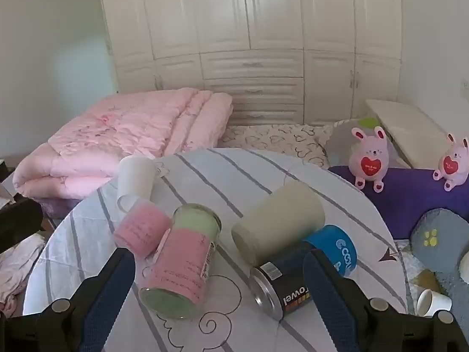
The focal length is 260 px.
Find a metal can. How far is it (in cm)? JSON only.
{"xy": [174, 289], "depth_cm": 23.5}
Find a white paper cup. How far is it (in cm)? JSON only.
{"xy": [136, 170], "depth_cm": 42.7}
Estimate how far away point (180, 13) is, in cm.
169.4
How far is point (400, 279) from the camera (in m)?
0.259
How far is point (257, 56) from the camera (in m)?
1.789
